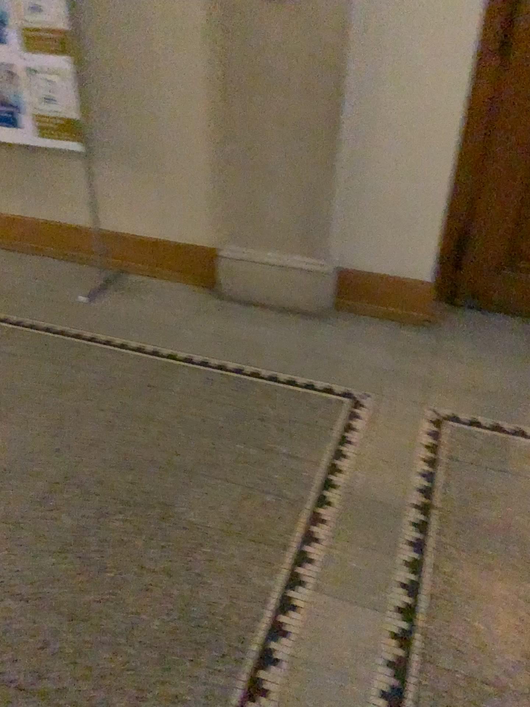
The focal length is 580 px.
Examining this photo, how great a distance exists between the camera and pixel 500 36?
2.48 m

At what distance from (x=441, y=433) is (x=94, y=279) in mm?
2151

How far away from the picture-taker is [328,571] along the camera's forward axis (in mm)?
1675

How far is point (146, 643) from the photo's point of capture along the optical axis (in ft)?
4.82

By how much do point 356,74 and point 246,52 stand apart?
50cm

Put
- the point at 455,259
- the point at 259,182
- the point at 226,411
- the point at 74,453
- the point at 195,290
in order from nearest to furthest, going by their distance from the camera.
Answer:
the point at 74,453
the point at 226,411
the point at 259,182
the point at 455,259
the point at 195,290

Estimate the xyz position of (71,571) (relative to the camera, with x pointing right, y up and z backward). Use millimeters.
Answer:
(-543, -638, -1652)

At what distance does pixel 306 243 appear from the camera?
2918 millimetres

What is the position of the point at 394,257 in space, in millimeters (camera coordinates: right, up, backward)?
(651, 443, -2908)

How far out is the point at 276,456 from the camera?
2.10 meters

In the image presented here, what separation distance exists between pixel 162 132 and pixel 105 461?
180 centimetres

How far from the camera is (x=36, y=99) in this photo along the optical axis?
288cm

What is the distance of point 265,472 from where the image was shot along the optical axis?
2.03 meters

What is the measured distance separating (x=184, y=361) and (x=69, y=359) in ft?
1.71

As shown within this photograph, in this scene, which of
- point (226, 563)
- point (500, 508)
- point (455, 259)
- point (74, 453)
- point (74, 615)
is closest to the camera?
point (74, 615)

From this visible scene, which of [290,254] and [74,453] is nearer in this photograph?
[74,453]

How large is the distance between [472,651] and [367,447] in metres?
0.79

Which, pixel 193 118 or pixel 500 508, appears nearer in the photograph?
pixel 500 508

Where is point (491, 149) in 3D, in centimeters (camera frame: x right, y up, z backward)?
(108, 93, -277)

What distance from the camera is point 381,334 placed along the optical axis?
2.90 meters

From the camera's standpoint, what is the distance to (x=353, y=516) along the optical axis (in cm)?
186

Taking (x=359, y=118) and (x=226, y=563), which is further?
(x=359, y=118)

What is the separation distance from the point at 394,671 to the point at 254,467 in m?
0.80
